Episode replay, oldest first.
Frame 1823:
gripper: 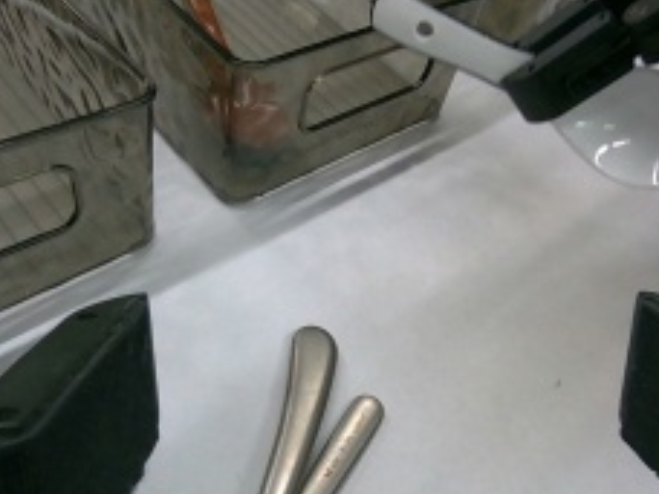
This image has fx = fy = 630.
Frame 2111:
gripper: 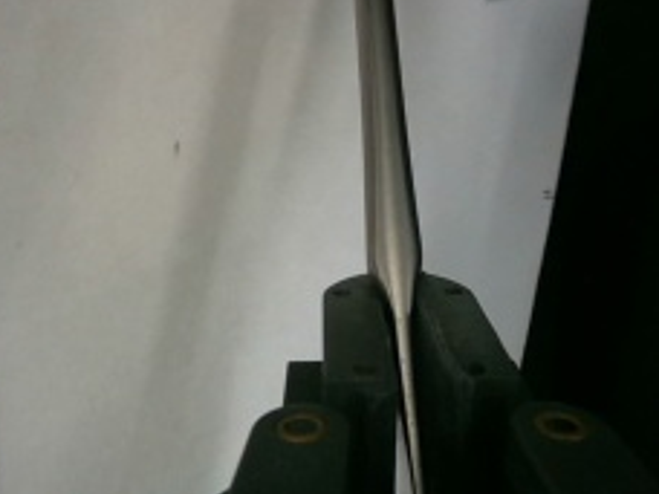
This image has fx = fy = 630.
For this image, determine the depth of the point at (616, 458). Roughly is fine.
6 centimeters
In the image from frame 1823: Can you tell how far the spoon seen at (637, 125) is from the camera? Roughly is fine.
24 centimeters
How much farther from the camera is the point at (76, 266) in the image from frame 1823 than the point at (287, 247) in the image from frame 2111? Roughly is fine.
7 centimeters
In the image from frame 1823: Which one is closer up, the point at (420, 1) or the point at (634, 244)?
the point at (420, 1)
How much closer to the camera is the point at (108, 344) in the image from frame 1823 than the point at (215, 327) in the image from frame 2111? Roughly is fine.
9 centimeters
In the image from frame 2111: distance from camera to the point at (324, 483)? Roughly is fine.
6 centimeters
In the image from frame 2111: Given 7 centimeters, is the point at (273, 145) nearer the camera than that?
no
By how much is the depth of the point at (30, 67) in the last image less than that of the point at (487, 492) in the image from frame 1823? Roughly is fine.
4 centimeters
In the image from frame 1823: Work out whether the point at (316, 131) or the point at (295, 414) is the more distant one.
the point at (316, 131)
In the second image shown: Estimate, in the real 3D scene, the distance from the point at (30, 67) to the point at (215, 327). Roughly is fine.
9 centimeters
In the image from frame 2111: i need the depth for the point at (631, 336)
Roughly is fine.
20 centimeters
